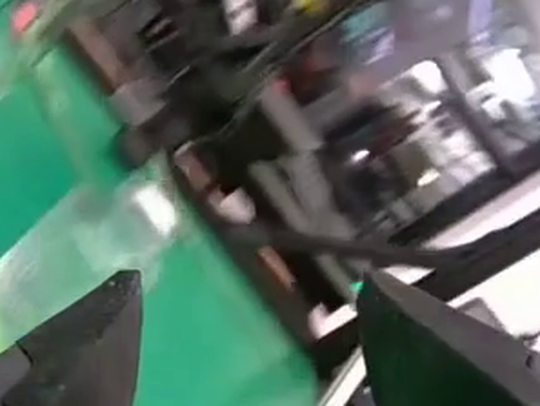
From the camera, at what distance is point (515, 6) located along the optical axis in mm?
3598

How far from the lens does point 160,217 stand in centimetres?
33.0

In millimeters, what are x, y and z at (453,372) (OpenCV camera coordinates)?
(21, 20, 74)

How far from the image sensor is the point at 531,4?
3.590 meters

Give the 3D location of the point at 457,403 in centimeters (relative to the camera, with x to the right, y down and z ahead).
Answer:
(2.2, 2.3, 7.3)

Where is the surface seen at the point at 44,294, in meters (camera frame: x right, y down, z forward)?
(-0.122, 0.049, 0.304)

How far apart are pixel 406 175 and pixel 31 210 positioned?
3586mm

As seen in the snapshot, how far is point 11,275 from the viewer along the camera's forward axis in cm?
31.1

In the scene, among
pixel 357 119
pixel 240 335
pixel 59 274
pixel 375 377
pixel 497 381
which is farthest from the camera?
pixel 357 119

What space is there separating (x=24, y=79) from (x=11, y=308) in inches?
11.67

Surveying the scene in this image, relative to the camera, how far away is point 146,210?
320 mm

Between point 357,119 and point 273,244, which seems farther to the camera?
point 357,119

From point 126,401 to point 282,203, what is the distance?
3.192ft

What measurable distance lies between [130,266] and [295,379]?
451mm

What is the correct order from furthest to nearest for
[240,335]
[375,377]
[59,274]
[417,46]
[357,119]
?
[357,119]
[417,46]
[240,335]
[59,274]
[375,377]

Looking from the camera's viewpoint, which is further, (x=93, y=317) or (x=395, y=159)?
(x=395, y=159)

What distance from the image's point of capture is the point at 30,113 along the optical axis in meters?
0.497

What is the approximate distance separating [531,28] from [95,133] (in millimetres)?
3559

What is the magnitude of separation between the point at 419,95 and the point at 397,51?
2.445 m

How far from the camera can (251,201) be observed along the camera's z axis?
107.0cm

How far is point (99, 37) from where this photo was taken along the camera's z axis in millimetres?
799

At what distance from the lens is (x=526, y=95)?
3702mm

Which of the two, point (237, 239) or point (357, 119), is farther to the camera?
point (357, 119)
